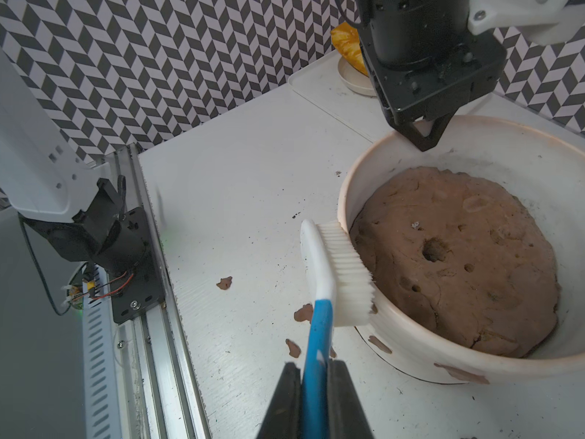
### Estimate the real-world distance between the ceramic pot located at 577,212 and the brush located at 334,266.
217 millimeters

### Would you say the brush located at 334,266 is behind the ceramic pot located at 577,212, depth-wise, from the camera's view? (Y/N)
N

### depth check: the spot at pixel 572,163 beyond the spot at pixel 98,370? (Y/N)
N

